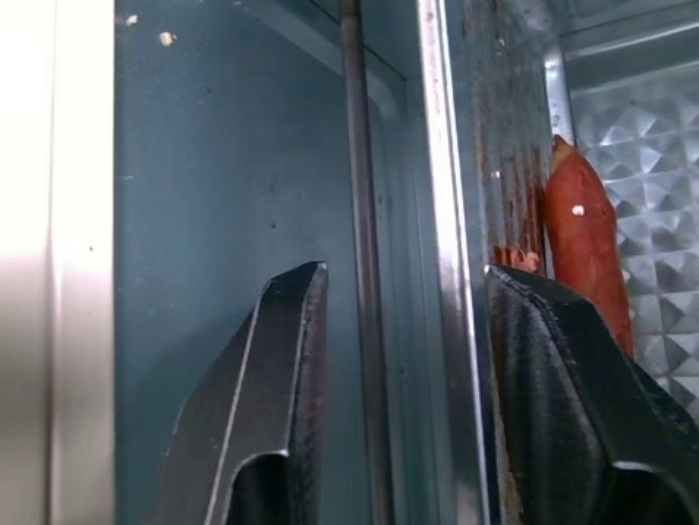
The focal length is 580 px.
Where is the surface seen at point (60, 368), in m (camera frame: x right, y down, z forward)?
(-0.042, 0.015, 0.082)

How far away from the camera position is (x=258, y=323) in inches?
3.19

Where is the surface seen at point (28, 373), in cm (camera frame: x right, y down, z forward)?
(-4.4, 1.5, 7.8)

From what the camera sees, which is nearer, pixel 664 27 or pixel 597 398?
pixel 597 398

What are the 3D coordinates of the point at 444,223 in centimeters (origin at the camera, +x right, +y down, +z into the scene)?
(1.5, -0.6, 9.3)

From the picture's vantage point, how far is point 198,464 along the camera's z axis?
0.063 metres

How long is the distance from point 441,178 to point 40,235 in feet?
0.206

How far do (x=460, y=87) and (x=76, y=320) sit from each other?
7.2 cm

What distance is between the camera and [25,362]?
77 millimetres

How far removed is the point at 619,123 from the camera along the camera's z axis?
0.240m

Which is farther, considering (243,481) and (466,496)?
(466,496)

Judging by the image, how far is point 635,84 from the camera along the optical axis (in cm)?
24.0

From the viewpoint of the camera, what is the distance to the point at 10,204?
0.077 meters

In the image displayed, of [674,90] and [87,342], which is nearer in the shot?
[87,342]

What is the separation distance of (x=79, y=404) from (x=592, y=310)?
7.4 centimetres

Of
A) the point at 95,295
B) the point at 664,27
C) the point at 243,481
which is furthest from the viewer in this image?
the point at 664,27

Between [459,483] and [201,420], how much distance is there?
4.3cm

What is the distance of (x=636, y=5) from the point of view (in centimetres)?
22.4

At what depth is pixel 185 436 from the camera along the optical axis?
0.221 feet

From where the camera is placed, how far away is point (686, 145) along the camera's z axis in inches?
8.94

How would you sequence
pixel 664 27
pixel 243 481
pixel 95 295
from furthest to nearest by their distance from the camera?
pixel 664 27
pixel 95 295
pixel 243 481

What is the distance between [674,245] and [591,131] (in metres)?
0.058
